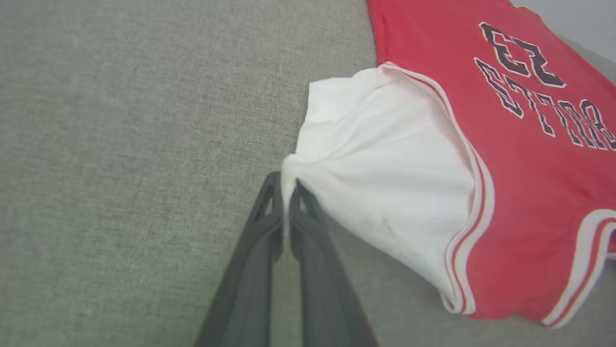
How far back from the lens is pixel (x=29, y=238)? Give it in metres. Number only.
0.109
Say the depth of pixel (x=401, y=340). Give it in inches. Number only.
5.6
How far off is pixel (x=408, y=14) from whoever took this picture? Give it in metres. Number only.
0.253
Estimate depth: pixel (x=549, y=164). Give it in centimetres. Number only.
21.1
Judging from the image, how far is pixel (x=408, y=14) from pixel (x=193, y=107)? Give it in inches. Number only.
8.8
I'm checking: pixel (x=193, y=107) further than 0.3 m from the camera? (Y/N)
N
